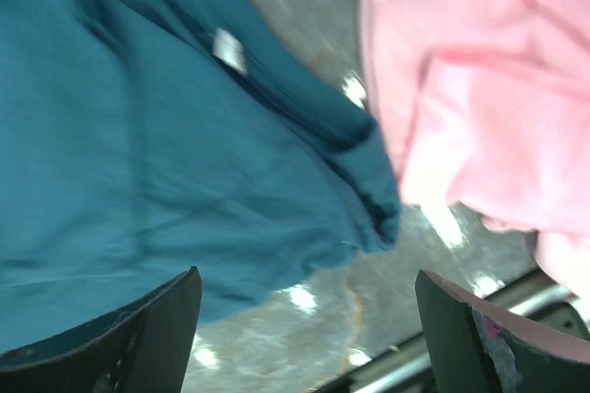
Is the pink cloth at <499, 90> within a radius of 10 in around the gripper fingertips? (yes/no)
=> yes
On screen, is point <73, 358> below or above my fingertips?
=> below
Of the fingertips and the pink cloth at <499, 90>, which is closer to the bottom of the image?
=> the fingertips
